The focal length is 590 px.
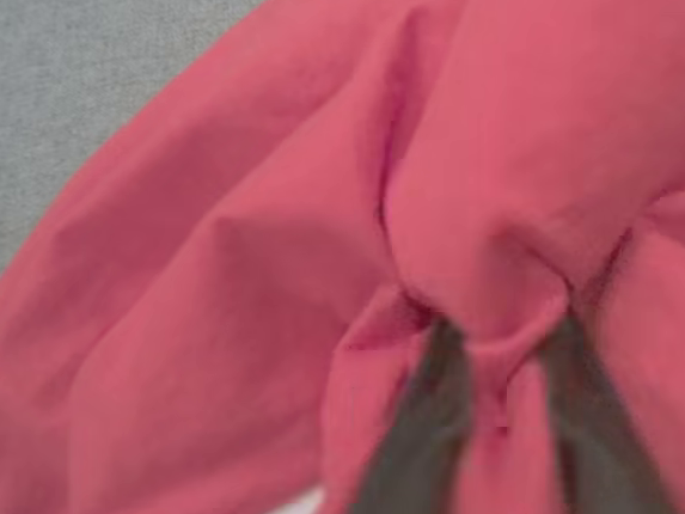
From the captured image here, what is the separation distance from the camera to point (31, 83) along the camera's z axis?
0.678 feet

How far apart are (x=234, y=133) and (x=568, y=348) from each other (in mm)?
72

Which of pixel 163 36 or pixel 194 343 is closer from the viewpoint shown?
pixel 194 343

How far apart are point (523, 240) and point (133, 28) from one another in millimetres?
161

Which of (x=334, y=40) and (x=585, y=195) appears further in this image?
(x=334, y=40)

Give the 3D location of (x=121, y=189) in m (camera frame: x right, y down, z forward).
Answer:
(-0.039, -0.012, 0.122)

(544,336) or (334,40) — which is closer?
(544,336)

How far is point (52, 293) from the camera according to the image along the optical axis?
124 millimetres

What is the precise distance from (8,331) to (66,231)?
0.068 ft

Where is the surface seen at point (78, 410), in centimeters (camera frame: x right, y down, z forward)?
(-4.4, 2.7, 11.4)

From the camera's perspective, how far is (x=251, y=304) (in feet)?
0.352

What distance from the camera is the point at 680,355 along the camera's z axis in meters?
0.079

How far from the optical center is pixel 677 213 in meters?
0.086

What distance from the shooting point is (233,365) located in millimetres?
106

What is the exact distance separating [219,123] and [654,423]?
0.300ft

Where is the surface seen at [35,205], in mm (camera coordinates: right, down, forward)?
(-83, -14, 188)

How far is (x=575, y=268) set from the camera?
87mm

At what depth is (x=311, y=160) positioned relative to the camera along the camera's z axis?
102 millimetres

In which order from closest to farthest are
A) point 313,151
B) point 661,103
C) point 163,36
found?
1. point 661,103
2. point 313,151
3. point 163,36

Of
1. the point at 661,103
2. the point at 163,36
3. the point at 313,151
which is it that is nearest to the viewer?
the point at 661,103

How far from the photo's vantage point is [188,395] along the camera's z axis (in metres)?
0.107

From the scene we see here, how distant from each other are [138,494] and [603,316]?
0.081 m
